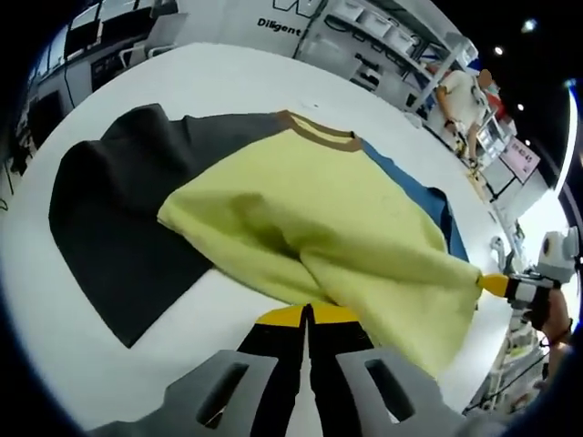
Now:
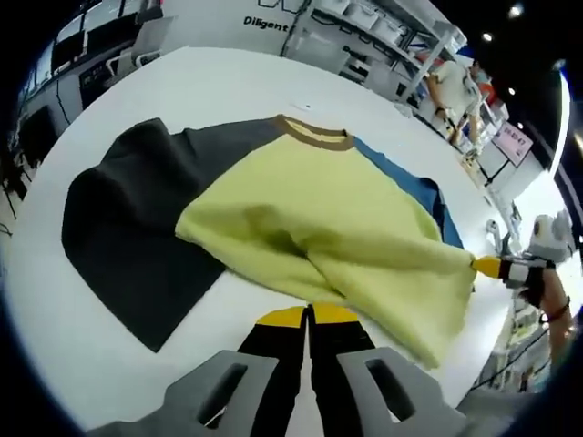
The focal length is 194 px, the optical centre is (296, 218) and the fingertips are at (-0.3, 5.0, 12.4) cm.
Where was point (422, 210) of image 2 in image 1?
[428, 220]
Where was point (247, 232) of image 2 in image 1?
[236, 225]
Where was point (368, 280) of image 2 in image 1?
[366, 289]
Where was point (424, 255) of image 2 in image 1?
[429, 266]
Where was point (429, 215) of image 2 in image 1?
[436, 225]
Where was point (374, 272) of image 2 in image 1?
[373, 281]
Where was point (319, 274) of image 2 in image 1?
[312, 278]
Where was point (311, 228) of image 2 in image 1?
[308, 227]
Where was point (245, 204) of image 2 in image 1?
[237, 195]
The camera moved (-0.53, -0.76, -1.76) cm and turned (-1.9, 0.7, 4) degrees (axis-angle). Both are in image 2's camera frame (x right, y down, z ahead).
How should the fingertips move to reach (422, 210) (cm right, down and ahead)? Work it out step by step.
In image 1: (428, 220)
Lens distortion: too large to triangulate
Depth by eye ≈ 25.9 cm
Right of the camera ≈ 19.9 cm
Down from the camera ≈ -1.2 cm
From the fingertips = (right, down, depth) - fingertips = (19.9, -1.2, 25.9) - (-0.3, 5.0, 12.4) = (20.2, -6.2, 13.5) cm
Would closing now pinch that exact spot? no
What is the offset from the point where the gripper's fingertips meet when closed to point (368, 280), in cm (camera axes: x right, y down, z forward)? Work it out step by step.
In image 1: (366, 289)
Lens distortion: small
Without the rotation = (366, 289) rotated by (1.9, -0.7, -4) degrees = (367, 277)
Parallax in y = 277 - 280 = -3 px, too small to triangulate
Depth by eye ≈ 14.7 cm
Right of the camera ≈ 6.0 cm
Down from the camera ≈ 5.2 cm
From the fingertips = (right, down, depth) - fingertips = (6.0, 5.2, 14.7) - (-0.3, 5.0, 12.4) = (6.3, 0.2, 2.3) cm
Would closing now pinch that exact spot? no
